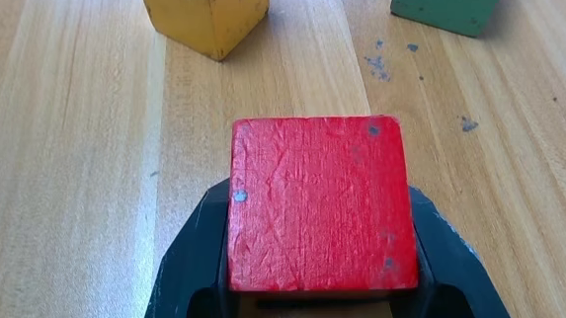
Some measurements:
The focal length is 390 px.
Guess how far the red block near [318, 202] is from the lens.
8.0 centimetres
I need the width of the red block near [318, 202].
3.7 centimetres
